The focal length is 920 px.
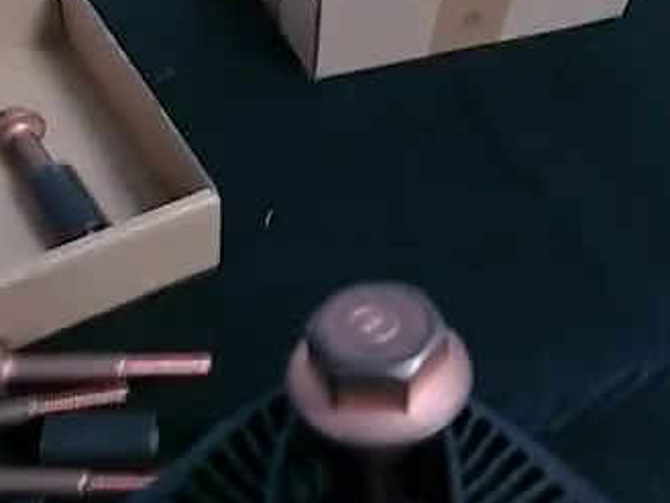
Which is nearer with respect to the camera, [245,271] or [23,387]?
[23,387]

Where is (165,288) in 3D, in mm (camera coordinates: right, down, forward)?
(-60, 13, 338)

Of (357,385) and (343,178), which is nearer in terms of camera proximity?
(357,385)

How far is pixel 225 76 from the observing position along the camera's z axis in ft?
1.325

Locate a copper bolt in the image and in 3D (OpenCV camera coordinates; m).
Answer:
(383, 365), at (0.006, 0.013, 0.105)

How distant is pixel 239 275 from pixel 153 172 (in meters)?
0.053

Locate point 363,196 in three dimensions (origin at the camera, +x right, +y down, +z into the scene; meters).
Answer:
(0.012, -0.022, 0.373)

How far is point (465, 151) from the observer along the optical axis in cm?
39.5

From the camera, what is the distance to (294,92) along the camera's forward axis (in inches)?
15.86

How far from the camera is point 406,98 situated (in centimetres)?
41.0

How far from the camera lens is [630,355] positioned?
34.0 cm

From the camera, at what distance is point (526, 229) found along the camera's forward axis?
372mm

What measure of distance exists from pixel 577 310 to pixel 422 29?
0.480ft

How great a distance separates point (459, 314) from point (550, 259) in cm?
4.9

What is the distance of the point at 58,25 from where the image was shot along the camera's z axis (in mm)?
399

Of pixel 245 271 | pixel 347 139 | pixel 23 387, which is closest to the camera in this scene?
pixel 23 387

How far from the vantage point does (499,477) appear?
102mm

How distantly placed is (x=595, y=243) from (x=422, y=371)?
0.933 ft
